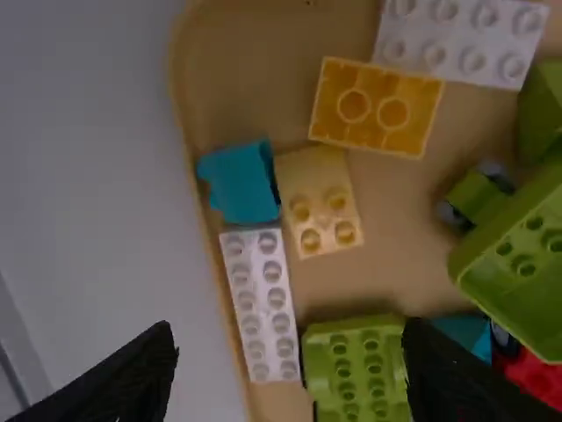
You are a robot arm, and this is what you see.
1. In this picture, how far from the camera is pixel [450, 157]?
161 millimetres, roughly.
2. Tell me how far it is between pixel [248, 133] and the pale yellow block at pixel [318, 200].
It comes to 46 millimetres.
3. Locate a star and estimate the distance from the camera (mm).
I can't find the star in this picture.
